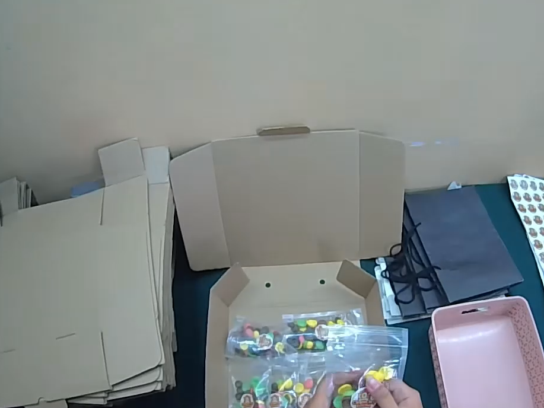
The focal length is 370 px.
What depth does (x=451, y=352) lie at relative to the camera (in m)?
0.581

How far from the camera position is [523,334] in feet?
1.970

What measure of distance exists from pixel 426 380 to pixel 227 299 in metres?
0.459

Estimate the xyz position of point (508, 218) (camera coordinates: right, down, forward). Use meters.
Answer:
(0.606, 0.030, 0.796)

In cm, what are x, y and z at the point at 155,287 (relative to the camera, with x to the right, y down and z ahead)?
(-19.4, 13.0, 56.2)

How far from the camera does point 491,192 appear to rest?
85.3 cm

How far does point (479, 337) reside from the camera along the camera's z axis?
0.619 m

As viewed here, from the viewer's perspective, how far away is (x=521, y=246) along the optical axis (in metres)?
0.732

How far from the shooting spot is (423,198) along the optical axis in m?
0.847

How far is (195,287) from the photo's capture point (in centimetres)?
80.7

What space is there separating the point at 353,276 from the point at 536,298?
44.0cm

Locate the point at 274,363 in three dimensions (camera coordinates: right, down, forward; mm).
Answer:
(-5, 313, 674)

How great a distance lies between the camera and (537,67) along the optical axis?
64.7cm

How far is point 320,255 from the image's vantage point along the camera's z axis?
2.672 ft
